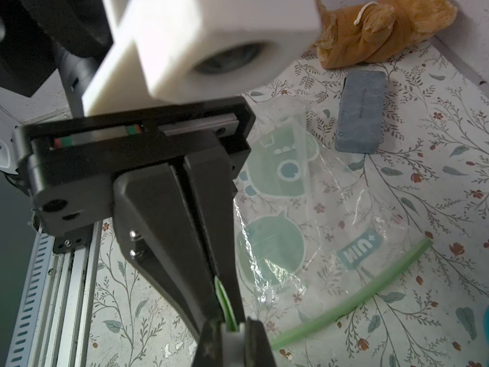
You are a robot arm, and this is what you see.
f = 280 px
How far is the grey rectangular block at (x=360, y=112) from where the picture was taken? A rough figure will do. It's 48 centimeters away.
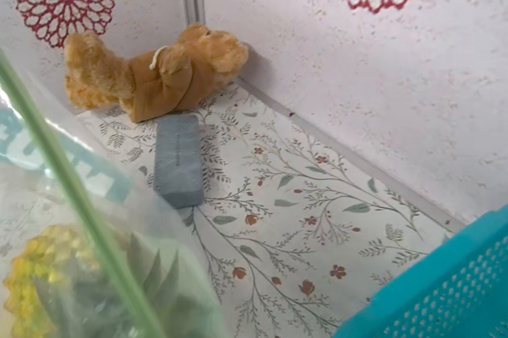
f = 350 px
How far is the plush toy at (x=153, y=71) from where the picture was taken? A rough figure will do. It's 54 centimeters away.
